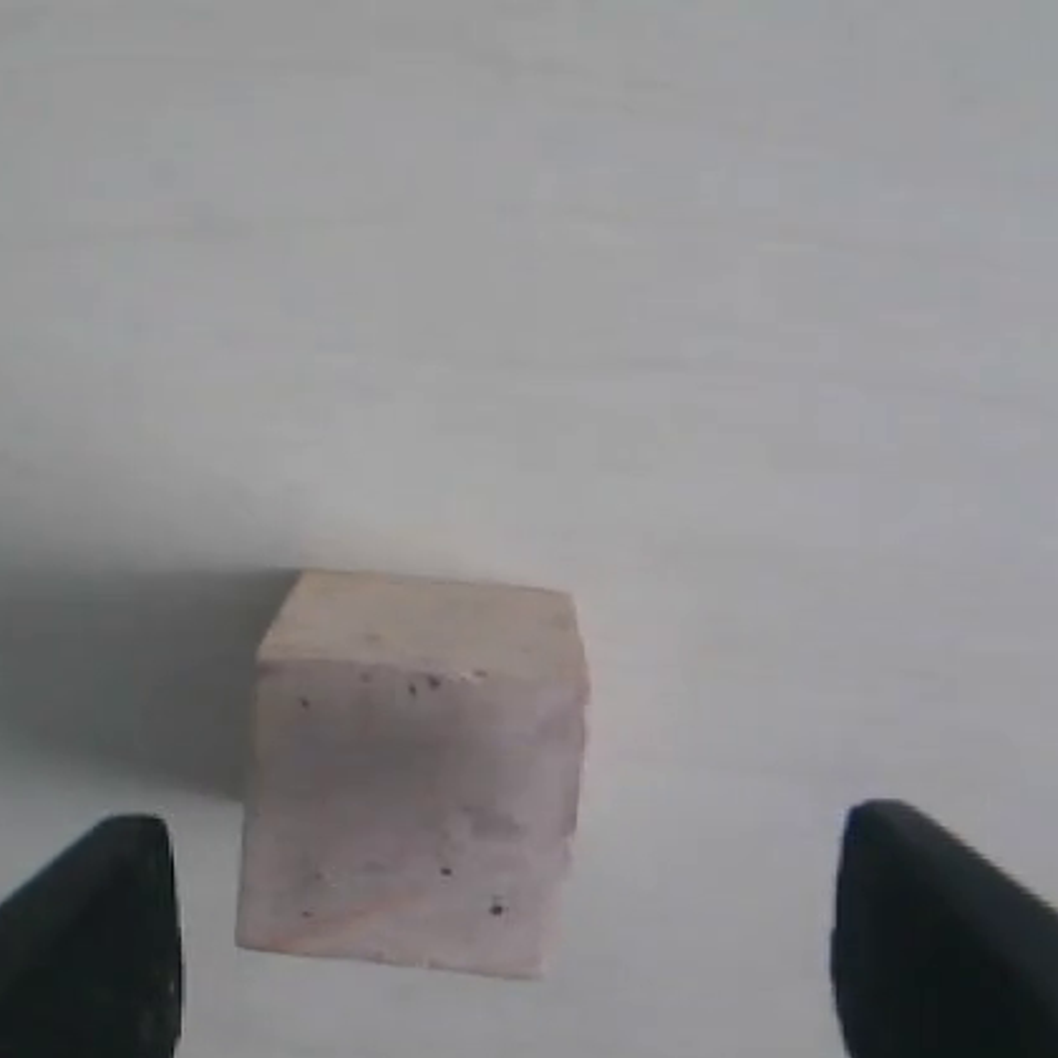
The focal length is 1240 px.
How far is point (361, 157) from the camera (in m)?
0.17
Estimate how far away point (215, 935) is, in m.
0.20
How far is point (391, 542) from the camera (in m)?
0.18
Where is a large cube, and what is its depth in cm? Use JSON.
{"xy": [421, 704], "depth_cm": 14.4}
